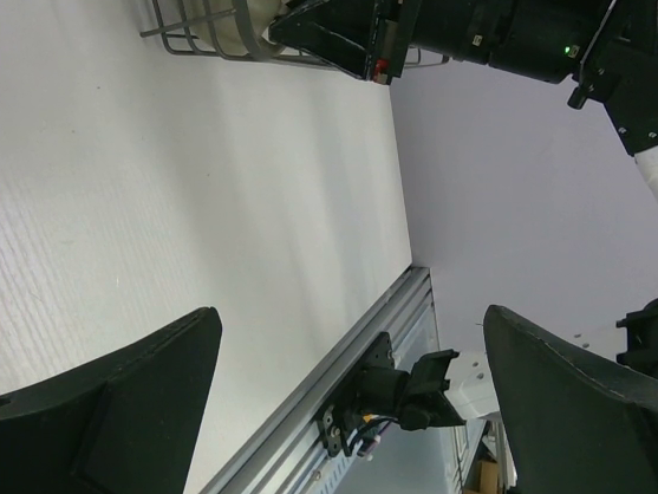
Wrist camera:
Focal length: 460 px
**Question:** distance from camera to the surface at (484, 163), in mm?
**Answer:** 734 mm from the camera.

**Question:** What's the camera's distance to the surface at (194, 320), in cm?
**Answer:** The depth is 13.0 cm.

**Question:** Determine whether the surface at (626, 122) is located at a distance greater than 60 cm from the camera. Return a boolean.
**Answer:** False

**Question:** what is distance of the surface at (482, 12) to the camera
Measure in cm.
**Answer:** I'd estimate 28.3 cm.

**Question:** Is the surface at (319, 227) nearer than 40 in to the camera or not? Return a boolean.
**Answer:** True

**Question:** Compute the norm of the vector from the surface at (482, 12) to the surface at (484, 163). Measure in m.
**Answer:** They're about 0.477 m apart.

